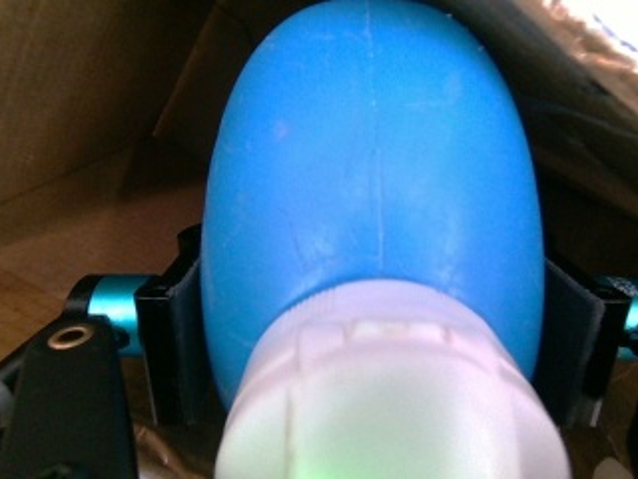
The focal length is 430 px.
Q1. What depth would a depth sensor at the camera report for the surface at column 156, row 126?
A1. ~0.203 metres

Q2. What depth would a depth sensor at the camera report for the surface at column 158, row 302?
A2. ~0.073 metres

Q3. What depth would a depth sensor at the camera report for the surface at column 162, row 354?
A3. ~0.075 metres

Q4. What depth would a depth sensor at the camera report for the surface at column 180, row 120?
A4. ~0.209 metres

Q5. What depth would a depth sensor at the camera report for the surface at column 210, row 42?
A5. ~0.197 metres

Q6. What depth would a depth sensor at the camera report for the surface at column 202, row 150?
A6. ~0.214 metres

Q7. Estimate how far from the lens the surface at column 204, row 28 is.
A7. ~0.193 metres

